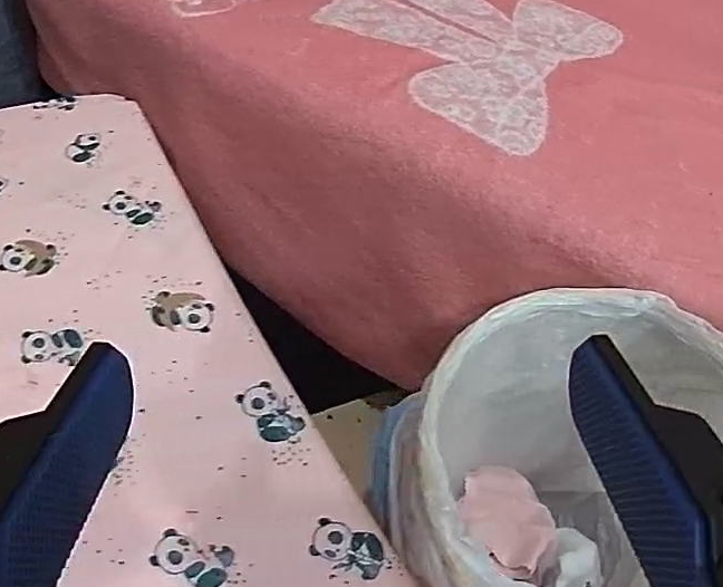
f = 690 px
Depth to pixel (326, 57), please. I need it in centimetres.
47.4 cm
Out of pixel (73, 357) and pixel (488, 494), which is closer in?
pixel (73, 357)
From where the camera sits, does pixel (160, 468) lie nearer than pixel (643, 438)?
nope
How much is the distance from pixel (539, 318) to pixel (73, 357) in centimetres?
26.2 cm
